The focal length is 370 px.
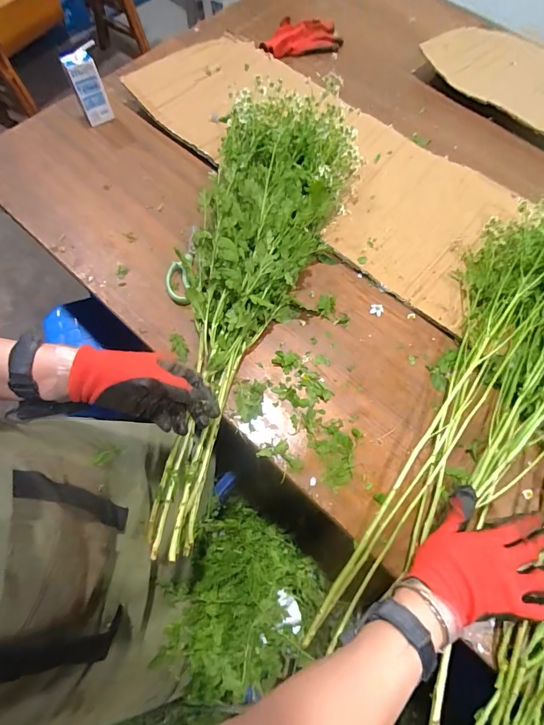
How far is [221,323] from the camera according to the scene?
55.5 centimetres

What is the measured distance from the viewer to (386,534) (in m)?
0.478

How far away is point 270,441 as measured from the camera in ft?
1.728

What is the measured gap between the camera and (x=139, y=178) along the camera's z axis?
0.759m

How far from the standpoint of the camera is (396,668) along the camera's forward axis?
12.36 inches

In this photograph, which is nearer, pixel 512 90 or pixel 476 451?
pixel 476 451

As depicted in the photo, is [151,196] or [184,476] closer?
[184,476]

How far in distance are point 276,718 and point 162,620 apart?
0.396 metres

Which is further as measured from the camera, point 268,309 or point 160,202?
point 160,202

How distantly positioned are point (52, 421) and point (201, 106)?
0.701m

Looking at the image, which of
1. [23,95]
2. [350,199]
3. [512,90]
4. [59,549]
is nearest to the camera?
[59,549]

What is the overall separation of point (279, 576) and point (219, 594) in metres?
0.128

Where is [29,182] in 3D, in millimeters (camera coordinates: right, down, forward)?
(-472, -352, 724)

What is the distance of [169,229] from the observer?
2.269ft

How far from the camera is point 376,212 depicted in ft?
2.209

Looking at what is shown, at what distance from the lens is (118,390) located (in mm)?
427

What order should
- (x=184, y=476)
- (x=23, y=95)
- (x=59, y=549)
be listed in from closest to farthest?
1. (x=59, y=549)
2. (x=184, y=476)
3. (x=23, y=95)

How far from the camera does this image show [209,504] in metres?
0.733

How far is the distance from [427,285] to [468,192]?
8.65 inches

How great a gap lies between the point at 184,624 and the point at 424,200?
86.1 centimetres

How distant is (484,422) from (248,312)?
0.378m

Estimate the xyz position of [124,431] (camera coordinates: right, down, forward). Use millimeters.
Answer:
(-252, 119, 635)

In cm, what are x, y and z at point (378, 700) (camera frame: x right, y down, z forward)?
(8.4, 26.7, 29.4)
